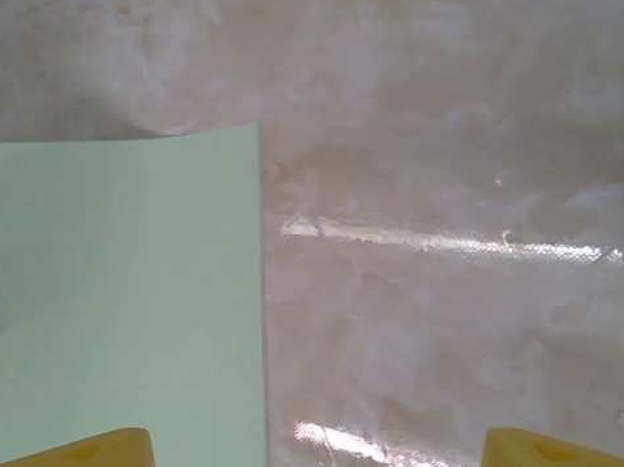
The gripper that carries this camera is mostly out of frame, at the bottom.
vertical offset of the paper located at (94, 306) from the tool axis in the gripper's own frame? down: 8.4 cm
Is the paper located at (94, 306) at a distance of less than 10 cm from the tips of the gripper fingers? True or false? false
